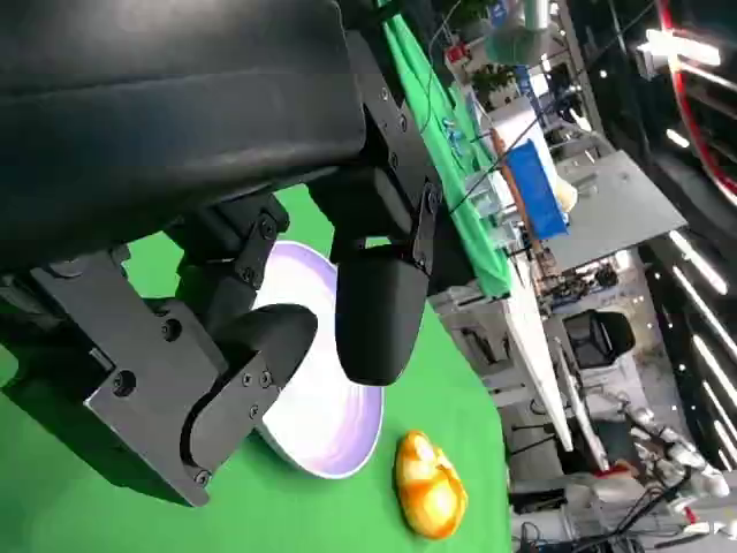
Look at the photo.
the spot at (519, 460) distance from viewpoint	381 cm.
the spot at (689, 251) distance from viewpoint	427 cm.
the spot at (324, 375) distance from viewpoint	40 cm.
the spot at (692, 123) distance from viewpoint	454 cm.
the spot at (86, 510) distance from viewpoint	20 cm.
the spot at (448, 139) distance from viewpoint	105 cm.
